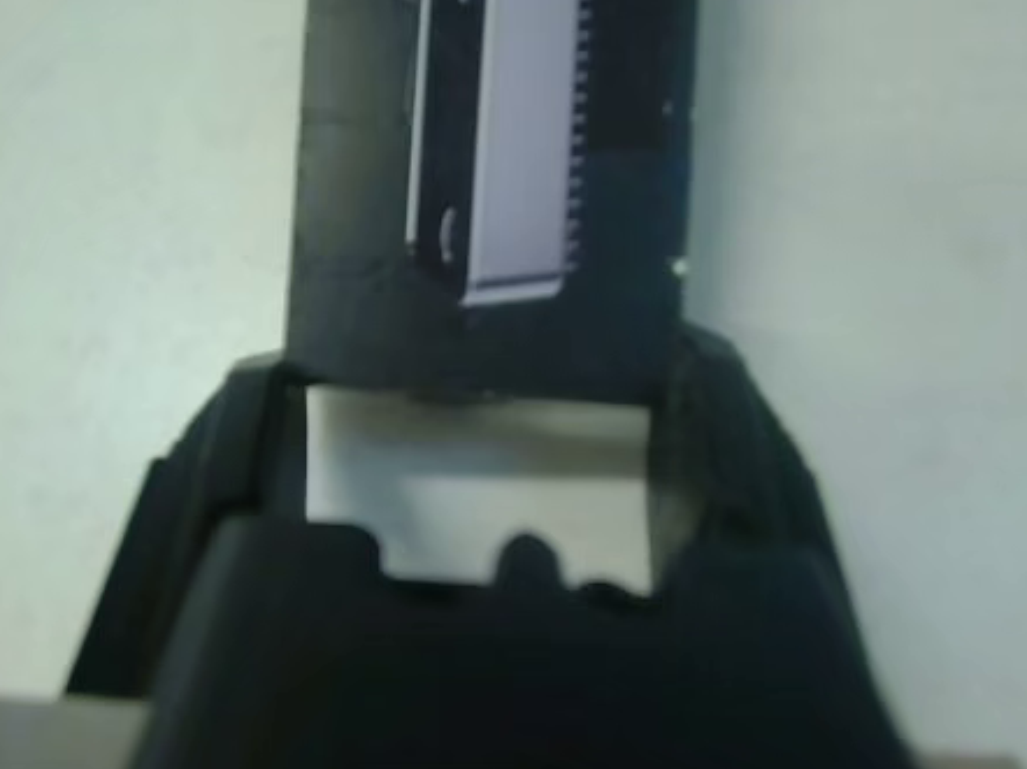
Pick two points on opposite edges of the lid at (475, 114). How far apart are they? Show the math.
True size: about 5.5 cm
Endpoints: (304, 105), (689, 127)
Apparent size = sqrt((689 - 304)^2 + (127 - 105)^2) = 386 px
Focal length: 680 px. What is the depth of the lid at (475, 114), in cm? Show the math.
Distance = focal length * true size / apparent size = 680 * 5.5 / 386 = 9.7 cm
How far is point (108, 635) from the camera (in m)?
0.06
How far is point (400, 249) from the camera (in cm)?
9.5
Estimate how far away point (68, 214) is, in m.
0.14
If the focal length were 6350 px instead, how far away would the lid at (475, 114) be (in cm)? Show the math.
Distance = focal length * true size / apparent size = 6350 * 5.5 / 386 = 90.5 cm
